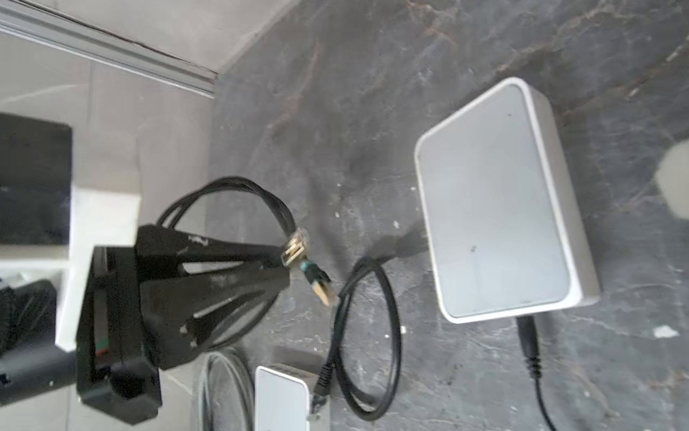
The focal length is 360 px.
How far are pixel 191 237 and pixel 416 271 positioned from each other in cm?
14.1

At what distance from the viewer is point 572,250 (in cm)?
15.1

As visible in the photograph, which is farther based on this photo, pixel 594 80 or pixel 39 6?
pixel 39 6

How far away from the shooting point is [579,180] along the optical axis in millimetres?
171

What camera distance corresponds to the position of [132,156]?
12.8 cm

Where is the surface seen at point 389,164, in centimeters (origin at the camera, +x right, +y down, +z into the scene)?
(3.2, -3.4, 27.3)

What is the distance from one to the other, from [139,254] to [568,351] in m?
0.212

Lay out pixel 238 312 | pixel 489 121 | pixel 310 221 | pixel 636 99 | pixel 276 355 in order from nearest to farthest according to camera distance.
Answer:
pixel 636 99, pixel 489 121, pixel 238 312, pixel 310 221, pixel 276 355

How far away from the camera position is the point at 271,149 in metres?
0.440

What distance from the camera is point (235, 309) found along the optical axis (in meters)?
0.210

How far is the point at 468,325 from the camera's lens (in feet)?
0.671

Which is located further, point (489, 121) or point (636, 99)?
point (489, 121)

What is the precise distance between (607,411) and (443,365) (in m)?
0.084

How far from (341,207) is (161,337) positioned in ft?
0.580

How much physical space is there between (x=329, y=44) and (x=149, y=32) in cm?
39.2

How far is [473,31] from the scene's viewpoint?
0.747 feet

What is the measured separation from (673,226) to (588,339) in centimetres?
5.4

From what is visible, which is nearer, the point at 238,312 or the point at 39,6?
the point at 238,312

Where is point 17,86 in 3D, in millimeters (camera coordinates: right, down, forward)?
(-491, -179, 558)

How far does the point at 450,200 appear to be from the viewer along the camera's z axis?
20.0 cm

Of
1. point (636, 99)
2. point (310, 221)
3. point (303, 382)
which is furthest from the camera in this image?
point (310, 221)

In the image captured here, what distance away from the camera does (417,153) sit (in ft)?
0.732

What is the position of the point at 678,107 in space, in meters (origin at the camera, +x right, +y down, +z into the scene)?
(0.130, -0.039, 0.146)
